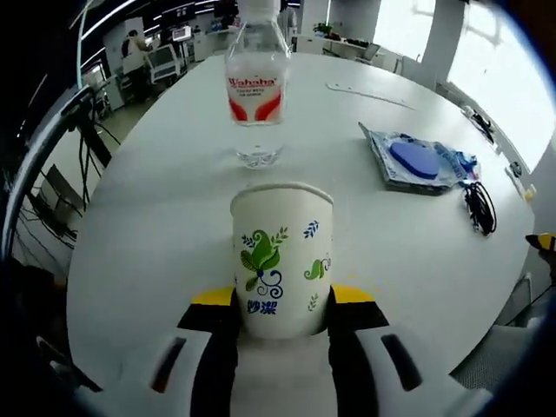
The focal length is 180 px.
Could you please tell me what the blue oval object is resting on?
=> A shiny, crinkled packet
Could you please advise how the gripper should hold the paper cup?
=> Gently, without squeezing its sides
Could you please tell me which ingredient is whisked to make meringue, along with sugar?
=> Egg whites
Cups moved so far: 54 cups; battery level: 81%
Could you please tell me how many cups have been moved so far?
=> 54 cups
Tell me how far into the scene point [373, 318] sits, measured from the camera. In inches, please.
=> 2.6
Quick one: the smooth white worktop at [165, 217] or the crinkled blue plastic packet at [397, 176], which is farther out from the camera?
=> crinkled blue plastic packet
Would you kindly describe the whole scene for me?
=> A gripper with yellow-tipped fingers is at a white table, with a patterned paper cup between its fingers. A clear bottle with a red and white label stands behind the cup, and a shiny packet with a blue object on it lies to the right. The background looks like an office with desks, chairs and bright windows.
